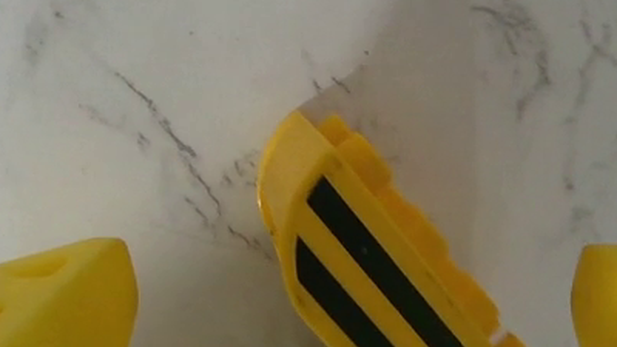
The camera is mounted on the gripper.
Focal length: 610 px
Operator: Report the depth value at the striped yellow brick seen at column 389, row 320. (in cm) No need to be exact. Write numbers in words.
Robot: nine centimetres
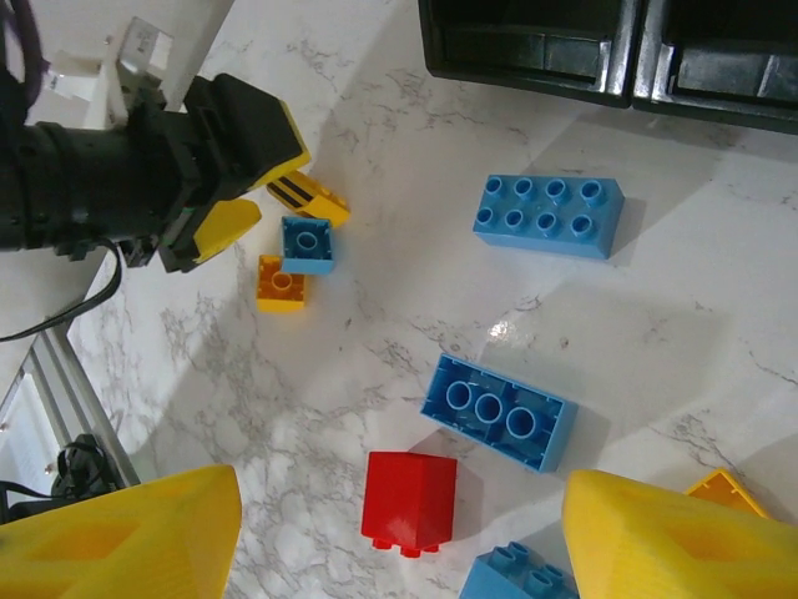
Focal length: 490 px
Operator: Report the depth value at the red brick. (in cm) No need to be exact. Write numbers in words.
Robot: twenty-two centimetres
